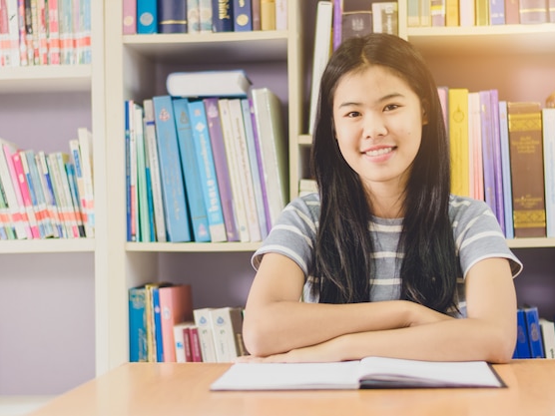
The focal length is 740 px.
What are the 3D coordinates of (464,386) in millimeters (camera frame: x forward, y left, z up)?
(831, -210, -201)

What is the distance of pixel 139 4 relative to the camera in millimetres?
1854

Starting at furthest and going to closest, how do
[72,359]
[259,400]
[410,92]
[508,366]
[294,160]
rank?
1. [72,359]
2. [294,160]
3. [410,92]
4. [508,366]
5. [259,400]

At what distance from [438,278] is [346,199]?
249 millimetres

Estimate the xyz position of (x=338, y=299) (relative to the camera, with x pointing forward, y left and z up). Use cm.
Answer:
(147, -12, -18)

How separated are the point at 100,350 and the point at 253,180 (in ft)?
1.88

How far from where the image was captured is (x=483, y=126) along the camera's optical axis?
1.80 m

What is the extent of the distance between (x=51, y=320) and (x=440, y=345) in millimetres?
1442

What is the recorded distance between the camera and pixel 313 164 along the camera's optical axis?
5.15 ft

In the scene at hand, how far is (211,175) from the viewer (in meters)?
1.83

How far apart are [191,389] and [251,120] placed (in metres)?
1.05

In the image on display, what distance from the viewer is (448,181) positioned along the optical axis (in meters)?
1.52

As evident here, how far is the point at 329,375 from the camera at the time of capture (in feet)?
2.92

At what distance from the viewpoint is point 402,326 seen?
1.19 meters

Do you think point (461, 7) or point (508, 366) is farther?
point (461, 7)

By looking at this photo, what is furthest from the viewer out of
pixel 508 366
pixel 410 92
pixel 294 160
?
pixel 294 160

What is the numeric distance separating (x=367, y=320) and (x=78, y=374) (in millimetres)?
1268

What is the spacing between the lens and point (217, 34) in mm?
1826

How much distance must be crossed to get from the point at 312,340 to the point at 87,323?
1176mm

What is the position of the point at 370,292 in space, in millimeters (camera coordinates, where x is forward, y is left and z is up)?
(1490, -188, -171)

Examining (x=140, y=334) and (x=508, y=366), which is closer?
(x=508, y=366)

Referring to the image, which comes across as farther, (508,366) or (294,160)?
(294,160)

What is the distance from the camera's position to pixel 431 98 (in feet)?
4.94
